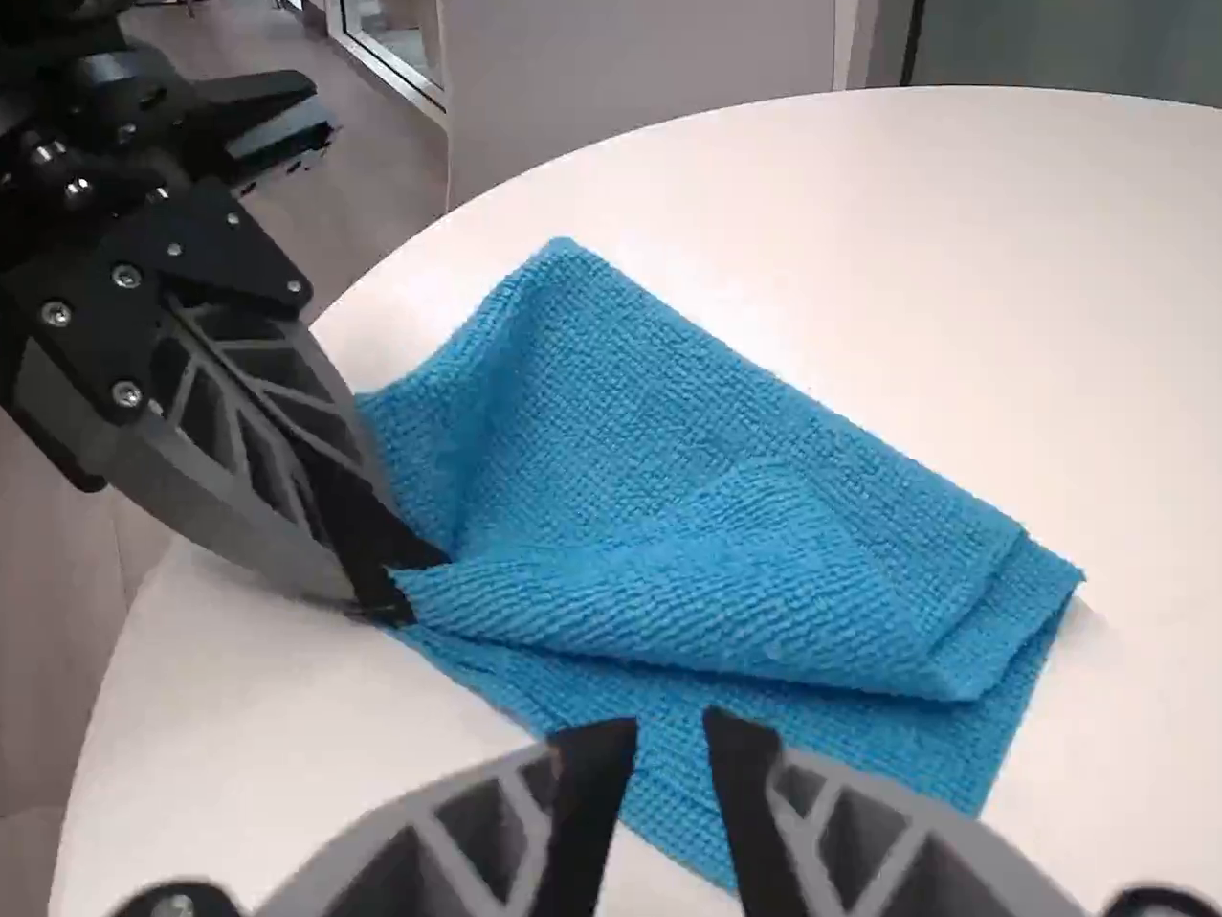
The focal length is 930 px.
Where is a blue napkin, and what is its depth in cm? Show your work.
Location: (668, 534)
Opposite edges: (375, 392), (991, 783)
Span in the image = sqrt((991 - 375)^2 + (783 - 392)^2) = 730 px
Physical span: about 15.4 cm
Depth = focal length * physical span / span in the image = 930 * 15.4 / 730 = 19.6 cm
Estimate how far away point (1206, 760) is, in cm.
17.6
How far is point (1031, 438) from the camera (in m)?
0.26
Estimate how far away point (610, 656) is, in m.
0.18
